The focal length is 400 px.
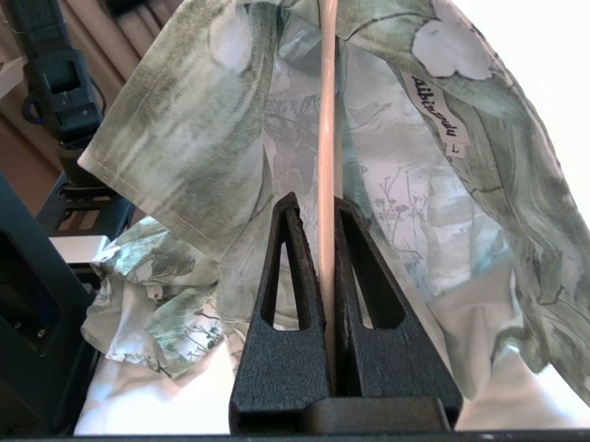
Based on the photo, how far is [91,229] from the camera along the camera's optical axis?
0.609 m

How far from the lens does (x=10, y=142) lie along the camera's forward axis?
1640 mm

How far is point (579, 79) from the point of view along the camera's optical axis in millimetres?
469

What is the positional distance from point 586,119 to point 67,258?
0.664 metres

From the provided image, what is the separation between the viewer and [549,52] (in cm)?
52.1

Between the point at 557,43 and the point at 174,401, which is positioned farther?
the point at 557,43

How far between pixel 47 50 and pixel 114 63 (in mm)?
1015

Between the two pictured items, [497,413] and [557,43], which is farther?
[557,43]

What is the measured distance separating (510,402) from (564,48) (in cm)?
47.1

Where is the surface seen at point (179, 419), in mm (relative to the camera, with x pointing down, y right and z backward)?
(186, -109, -364)

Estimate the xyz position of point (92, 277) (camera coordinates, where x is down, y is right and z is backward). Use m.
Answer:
(0.079, -0.285, -0.543)

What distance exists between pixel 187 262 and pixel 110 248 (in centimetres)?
9.5

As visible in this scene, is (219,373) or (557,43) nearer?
(219,373)

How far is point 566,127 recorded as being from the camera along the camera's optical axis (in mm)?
422

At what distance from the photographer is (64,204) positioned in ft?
2.139

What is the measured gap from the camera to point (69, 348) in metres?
0.450

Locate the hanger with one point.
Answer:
(328, 122)

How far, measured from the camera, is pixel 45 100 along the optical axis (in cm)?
55.9
